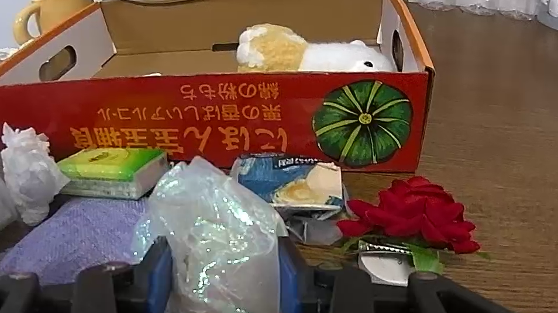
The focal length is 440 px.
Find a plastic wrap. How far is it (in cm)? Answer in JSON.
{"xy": [220, 230], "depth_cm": 13.2}
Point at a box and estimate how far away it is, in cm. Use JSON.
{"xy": [83, 83], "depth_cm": 27.5}
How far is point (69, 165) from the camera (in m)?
0.267
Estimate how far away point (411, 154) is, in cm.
25.2
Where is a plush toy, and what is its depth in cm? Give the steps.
Pixel: (266, 45)
Endpoints: (238, 48), (374, 48)
Apparent span = 374 - 238 = 136 px
Actual span ≈ 10.5 cm
Depth = focal length · actual span / apparent span = 440 · 10.5 / 136 = 34.0 cm
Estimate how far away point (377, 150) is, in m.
0.256
